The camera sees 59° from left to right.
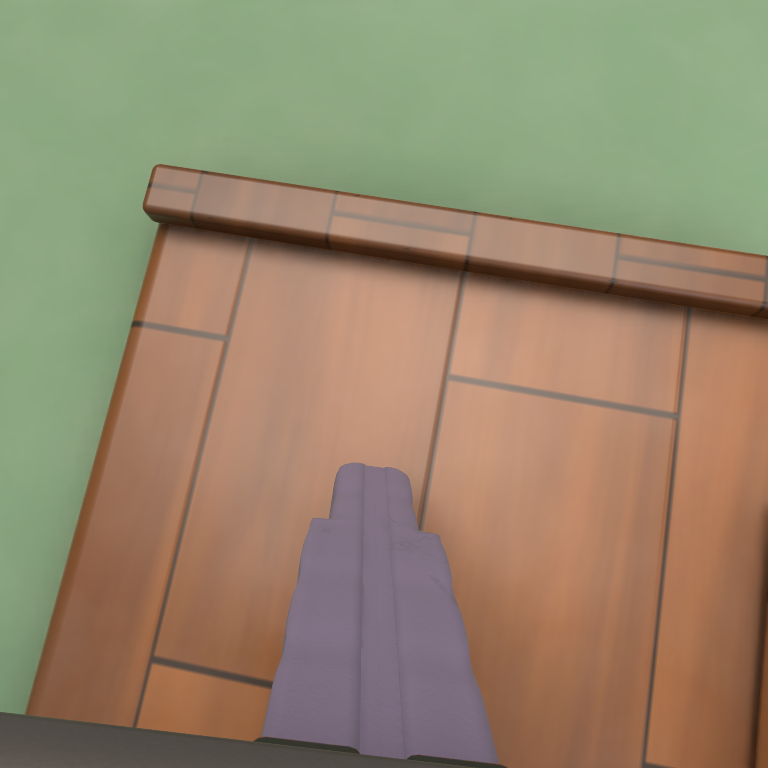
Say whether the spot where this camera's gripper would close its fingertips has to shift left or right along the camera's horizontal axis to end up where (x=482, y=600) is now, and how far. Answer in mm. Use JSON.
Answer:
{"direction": "right", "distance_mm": 37}

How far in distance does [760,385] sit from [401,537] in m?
0.152

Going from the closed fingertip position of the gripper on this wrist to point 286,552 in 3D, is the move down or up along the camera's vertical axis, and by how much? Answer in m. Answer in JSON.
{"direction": "down", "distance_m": 0.021}

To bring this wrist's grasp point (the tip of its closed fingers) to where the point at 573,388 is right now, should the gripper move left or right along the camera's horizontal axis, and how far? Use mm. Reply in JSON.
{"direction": "right", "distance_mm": 71}

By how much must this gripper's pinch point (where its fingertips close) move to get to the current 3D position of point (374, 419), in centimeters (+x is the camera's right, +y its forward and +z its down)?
(0.1, 3.1, -2.4)

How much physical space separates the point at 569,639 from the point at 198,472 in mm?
136

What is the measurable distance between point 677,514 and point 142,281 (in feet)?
0.726

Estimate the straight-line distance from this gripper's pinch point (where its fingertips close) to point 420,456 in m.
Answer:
0.034

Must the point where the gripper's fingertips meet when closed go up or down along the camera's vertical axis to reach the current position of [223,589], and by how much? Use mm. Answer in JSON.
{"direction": "down", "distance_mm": 33}

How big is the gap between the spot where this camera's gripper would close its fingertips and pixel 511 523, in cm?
5.3

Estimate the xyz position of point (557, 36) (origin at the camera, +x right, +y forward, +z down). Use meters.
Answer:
(0.075, 0.292, -0.150)

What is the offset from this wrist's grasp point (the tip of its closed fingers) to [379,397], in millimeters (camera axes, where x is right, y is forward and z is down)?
(3, 32, -31)

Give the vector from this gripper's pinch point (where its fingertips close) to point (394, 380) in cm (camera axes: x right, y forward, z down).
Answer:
(0.8, 3.3, -3.7)

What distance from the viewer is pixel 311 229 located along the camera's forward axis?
239mm

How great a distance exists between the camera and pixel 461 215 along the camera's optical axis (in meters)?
0.237

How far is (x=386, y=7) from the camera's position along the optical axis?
299 millimetres

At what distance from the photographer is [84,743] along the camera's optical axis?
6.8 cm

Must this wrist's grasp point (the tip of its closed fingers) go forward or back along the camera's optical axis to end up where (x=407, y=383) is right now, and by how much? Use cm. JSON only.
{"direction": "forward", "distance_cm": 3.3}

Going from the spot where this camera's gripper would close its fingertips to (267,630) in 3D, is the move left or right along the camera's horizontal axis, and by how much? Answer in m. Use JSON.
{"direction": "left", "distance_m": 0.034}

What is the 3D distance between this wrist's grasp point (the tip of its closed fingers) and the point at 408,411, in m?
0.043
